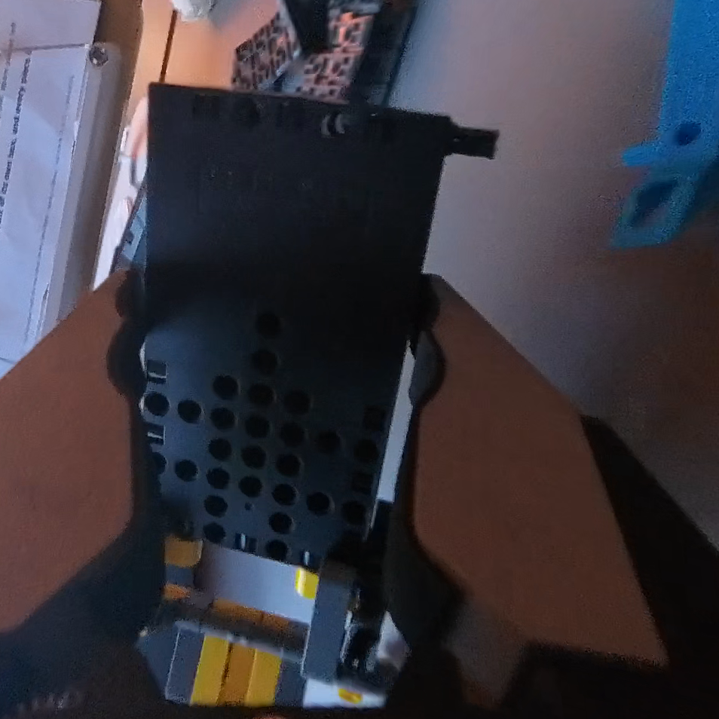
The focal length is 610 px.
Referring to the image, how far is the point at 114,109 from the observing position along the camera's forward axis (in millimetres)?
356

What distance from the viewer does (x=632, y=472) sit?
88 mm

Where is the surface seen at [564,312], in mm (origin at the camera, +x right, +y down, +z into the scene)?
(46, -12, 150)

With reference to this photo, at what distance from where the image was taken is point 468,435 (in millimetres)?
91

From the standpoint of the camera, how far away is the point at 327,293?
0.119 meters

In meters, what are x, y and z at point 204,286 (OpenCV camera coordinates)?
(-0.033, -0.015, 0.120)

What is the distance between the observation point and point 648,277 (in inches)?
5.29

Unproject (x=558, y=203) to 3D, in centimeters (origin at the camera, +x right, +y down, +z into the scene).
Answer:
(4.6, -3.9, 15.4)

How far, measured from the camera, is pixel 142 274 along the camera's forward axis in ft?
0.402

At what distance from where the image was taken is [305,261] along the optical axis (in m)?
0.117

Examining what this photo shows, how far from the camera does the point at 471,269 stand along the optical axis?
6.91 inches

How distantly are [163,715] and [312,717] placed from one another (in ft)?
0.042

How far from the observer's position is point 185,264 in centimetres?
11.9
